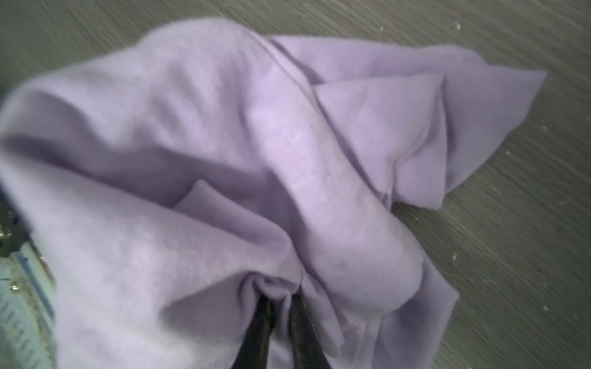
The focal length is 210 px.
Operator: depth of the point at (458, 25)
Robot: ~4.6 inches
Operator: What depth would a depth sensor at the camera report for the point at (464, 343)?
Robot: ~4.5 inches
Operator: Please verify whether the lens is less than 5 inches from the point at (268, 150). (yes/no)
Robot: Yes
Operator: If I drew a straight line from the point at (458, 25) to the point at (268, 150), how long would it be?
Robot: ~5.2 inches
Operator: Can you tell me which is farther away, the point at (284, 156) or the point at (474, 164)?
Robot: The point at (474, 164)
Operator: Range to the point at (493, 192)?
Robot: ~4.4 inches
